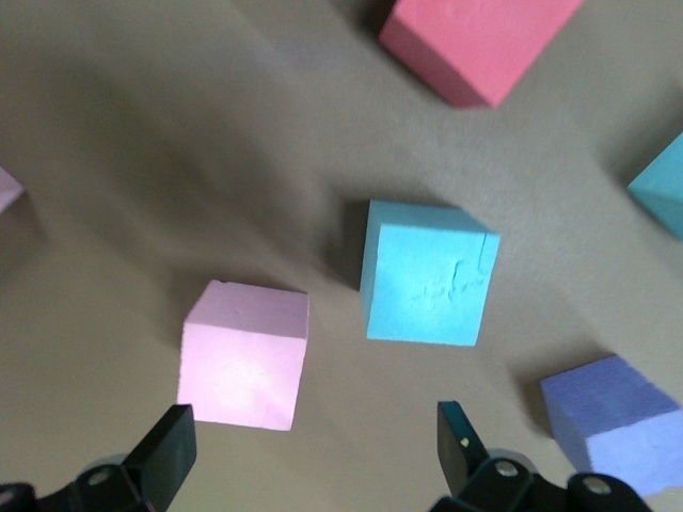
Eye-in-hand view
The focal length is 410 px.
Operator: Which piece, right or left, would the cyan block seen at (657, 186) land in if the picture were sliced top to bottom at a point between the cyan block seen at (657, 186) and the cyan foam cube seen at (430, 255)?
Robot: right
Operator: Reading the objects left to right like words in a sentence, does the cyan block seen at (657, 186) come before or after the pink block seen at (471, 48)?
Robot: after
Operator: Suppose the pink block seen at (471, 48) is moved to where the pink foam cube seen at (245, 333) now sits. Which way does it go in the image, right or left?
Robot: left
